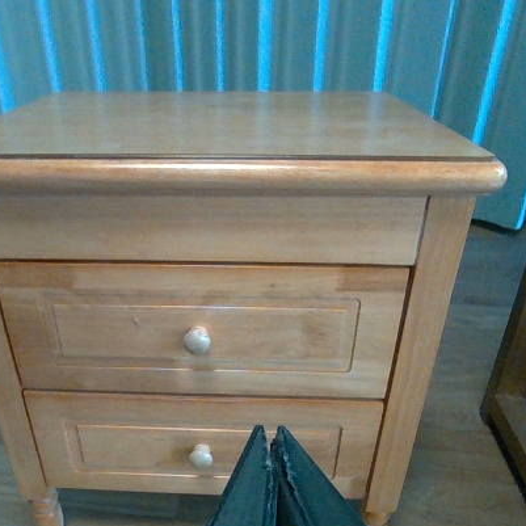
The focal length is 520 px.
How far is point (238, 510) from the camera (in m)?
0.075
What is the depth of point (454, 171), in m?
0.390
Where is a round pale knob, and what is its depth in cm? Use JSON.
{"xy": [201, 458], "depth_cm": 55.5}
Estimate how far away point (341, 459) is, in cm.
56.8
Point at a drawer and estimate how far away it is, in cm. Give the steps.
Location: (92, 327)
Endpoints: (7, 326), (396, 333)
Span in pixels = √((396 − 7)² + (333 − 326)²) = 389 px
Real span ≈ 36.5 cm
Distance = focal length × real span ÷ span in pixels = 520 × 36.5 ÷ 389 = 48.8 cm
